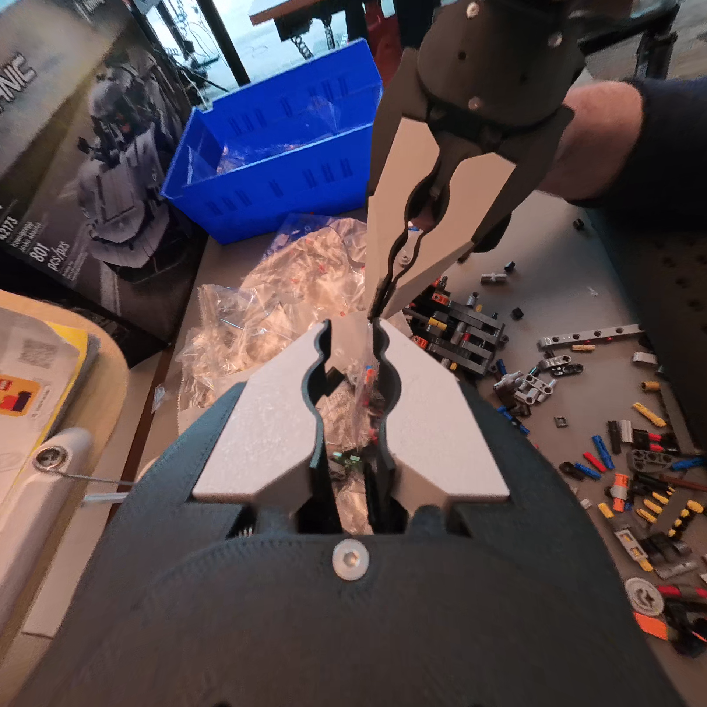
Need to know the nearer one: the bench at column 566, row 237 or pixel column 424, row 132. pixel column 424, row 132
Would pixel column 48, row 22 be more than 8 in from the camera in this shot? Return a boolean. true
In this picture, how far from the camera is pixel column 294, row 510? 2.9 in
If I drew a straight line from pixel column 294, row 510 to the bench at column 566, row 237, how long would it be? 14.6 in
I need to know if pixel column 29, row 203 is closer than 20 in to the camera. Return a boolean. true
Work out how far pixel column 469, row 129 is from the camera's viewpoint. 6.0 in
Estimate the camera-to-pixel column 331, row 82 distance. 17.3 in
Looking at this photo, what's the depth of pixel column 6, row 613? 4.9 in
